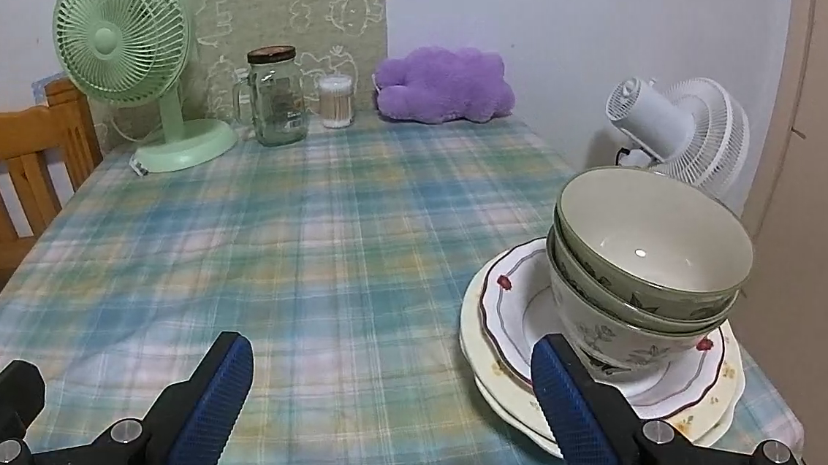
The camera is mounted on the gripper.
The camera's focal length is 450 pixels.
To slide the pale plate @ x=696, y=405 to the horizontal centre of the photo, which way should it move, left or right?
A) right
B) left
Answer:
B) left
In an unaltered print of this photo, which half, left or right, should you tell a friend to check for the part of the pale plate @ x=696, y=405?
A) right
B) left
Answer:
A) right
